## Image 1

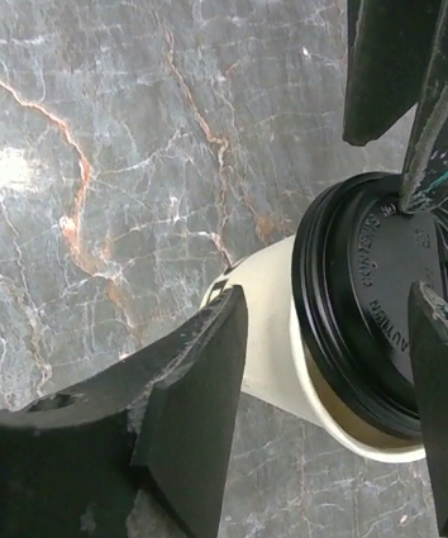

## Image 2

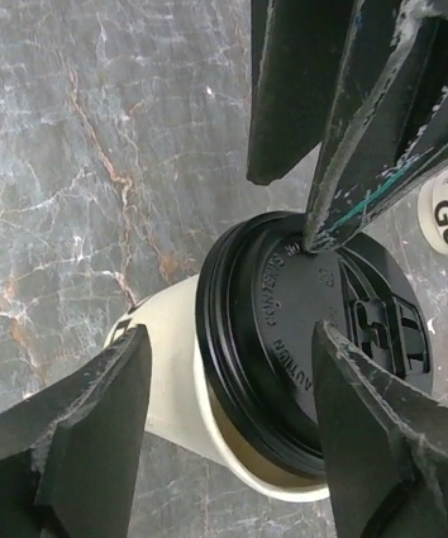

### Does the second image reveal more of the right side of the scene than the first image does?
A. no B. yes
B. yes

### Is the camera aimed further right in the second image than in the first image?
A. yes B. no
A. yes

